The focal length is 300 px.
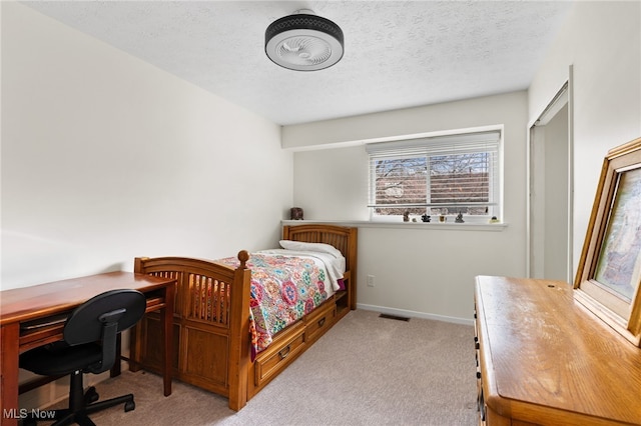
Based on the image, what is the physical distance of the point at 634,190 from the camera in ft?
3.14

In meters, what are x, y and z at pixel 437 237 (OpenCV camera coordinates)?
(1.27, 0.27, 3.31)

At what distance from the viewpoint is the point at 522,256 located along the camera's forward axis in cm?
295

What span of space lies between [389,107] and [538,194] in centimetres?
168

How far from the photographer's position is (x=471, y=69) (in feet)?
8.08

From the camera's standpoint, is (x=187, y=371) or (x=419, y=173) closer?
(x=187, y=371)

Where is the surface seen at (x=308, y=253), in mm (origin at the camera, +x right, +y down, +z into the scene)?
(-125, 439, 3277)

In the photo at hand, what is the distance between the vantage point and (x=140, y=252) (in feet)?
7.86

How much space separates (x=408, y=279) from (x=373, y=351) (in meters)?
1.09

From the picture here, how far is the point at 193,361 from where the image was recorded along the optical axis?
2082 millimetres

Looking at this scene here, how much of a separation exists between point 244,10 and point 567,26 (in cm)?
190

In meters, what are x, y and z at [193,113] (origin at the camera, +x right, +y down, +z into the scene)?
(-1.18, -0.93, 2.81)

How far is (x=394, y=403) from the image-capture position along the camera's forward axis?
1.92 metres

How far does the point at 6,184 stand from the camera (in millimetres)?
1702

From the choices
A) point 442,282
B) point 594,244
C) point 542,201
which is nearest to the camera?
point 594,244

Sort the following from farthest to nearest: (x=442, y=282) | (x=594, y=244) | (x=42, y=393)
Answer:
(x=442, y=282) → (x=42, y=393) → (x=594, y=244)

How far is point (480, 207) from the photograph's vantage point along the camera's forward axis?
3367 mm

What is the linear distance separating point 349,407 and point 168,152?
2393mm

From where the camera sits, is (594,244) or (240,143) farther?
(240,143)

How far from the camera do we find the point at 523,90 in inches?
114

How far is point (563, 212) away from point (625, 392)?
2.51m

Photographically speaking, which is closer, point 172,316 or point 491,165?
point 172,316

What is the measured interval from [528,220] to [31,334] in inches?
139
